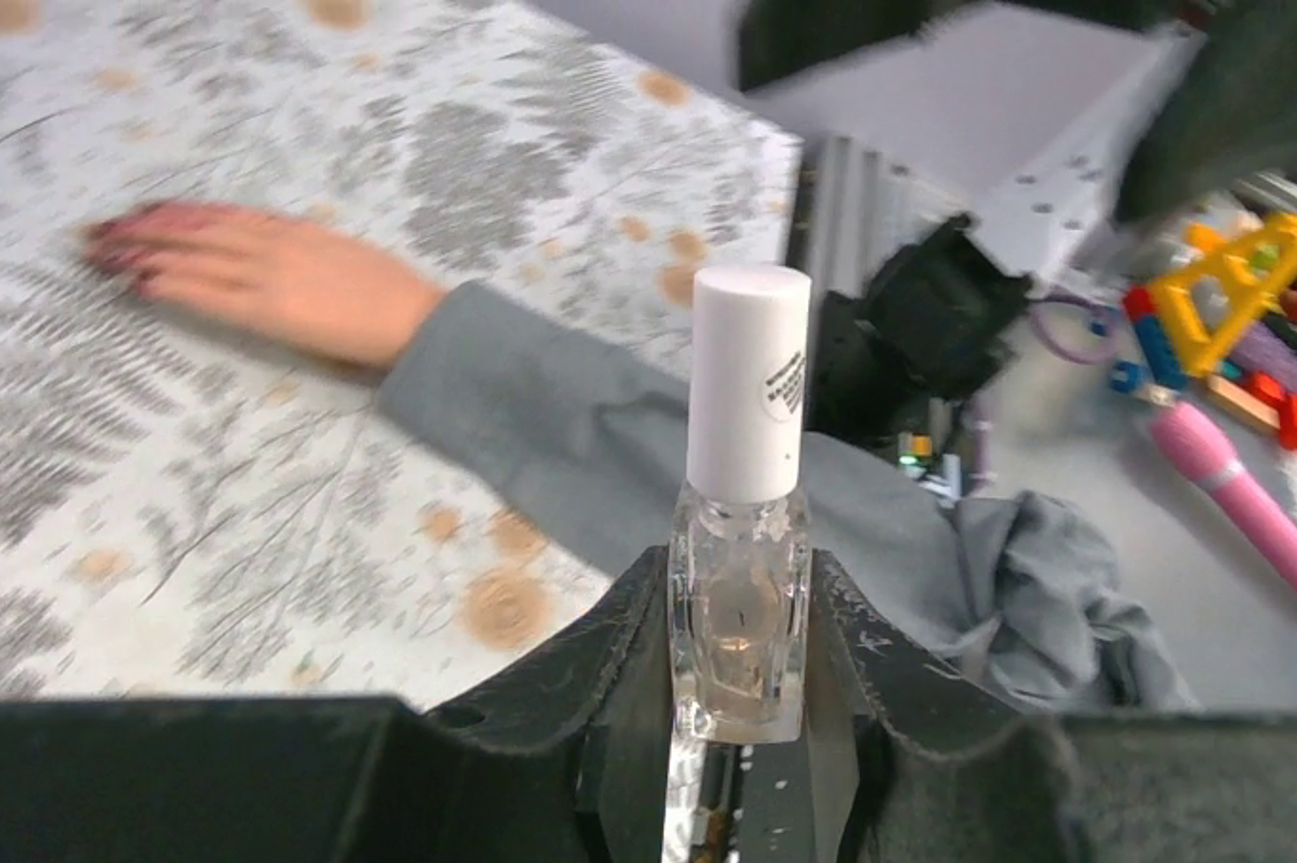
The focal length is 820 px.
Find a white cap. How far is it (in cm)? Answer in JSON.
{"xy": [750, 299], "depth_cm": 10.3}
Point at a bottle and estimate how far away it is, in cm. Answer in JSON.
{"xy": [738, 542], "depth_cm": 11.7}
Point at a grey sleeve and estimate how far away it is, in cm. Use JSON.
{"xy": [531, 400], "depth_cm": 40.7}
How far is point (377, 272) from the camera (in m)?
0.406
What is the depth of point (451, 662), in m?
0.365
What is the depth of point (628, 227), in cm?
55.9
